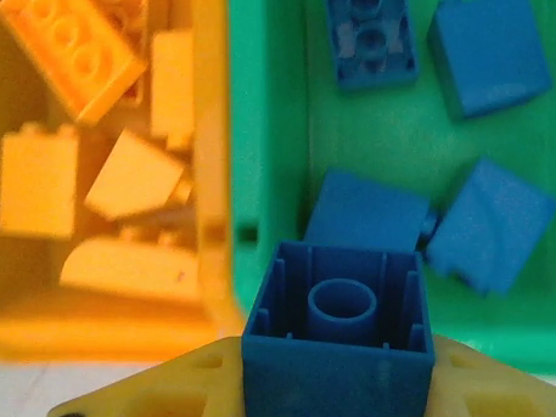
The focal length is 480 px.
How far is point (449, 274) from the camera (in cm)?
17.1
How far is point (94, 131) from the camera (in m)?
0.19
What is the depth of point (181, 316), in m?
0.17
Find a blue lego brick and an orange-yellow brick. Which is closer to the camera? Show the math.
Blue lego brick: at (357, 393), depth ≈ 7.8 cm
Orange-yellow brick: at (72, 44), depth ≈ 17.8 cm
Compare the depths: 7.8 < 17.8
Answer: blue lego brick
